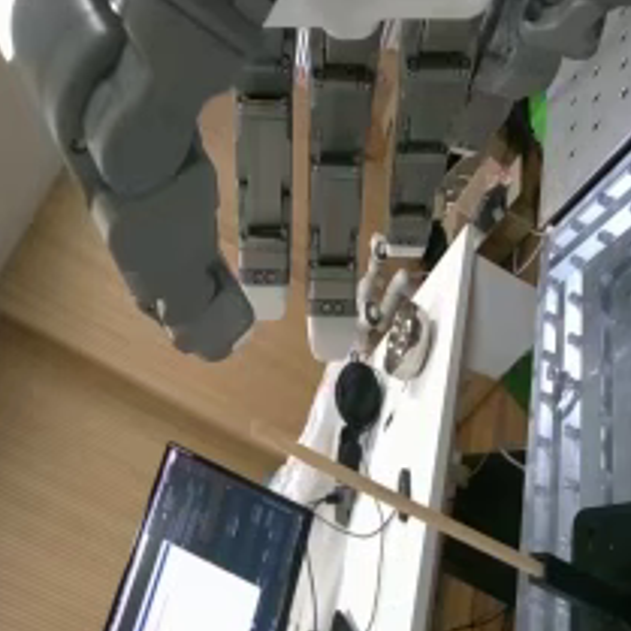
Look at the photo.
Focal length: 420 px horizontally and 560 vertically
Is the thin wooden chopstick @ (400,499) or is the spot at (110,430) the farther one from the camera?
=> It would be the spot at (110,430).
How far is the point @ (590,584) to the spot at (345,611)?
=> My estimate is 0.64 metres.
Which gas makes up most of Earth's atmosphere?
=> Nitrogen
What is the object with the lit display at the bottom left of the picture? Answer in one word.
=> Screen
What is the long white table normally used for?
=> It is used to put things on or work at.
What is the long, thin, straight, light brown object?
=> A wooden stick
